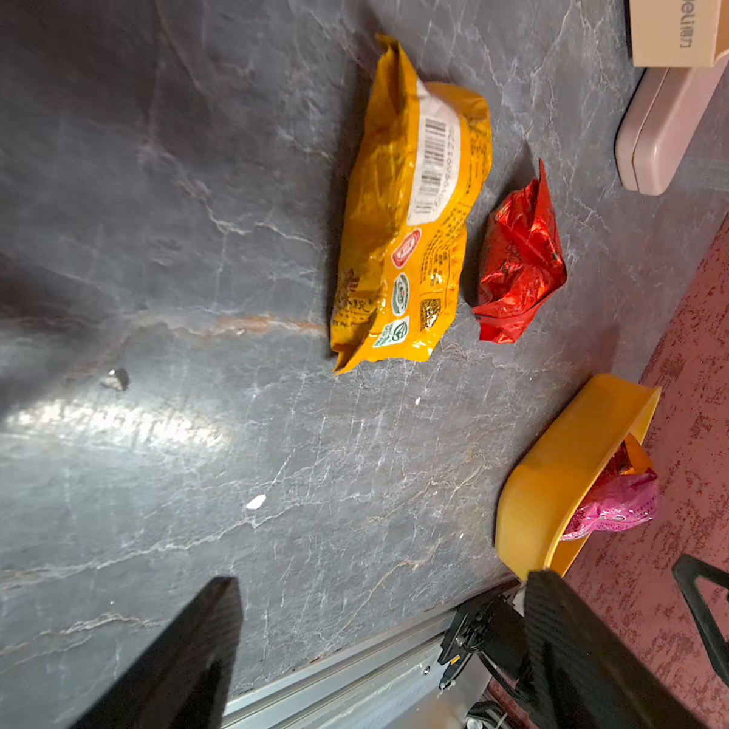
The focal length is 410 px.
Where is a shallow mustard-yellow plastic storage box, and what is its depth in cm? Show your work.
Location: (609, 411)
Opposite edges: (512, 570), (621, 379)
Apparent size = √((621 − 512)² + (570 − 379)²) = 220 px
Actual size ≈ 22.2 cm
Distance from the camera = focal length × actual size ÷ apparent size = 410 × 22.2 ÷ 220 = 41.4 cm
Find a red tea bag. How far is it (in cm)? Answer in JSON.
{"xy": [523, 269], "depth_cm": 19.8}
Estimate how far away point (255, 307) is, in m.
0.14
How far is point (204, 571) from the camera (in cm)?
16.9
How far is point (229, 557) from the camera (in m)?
0.17
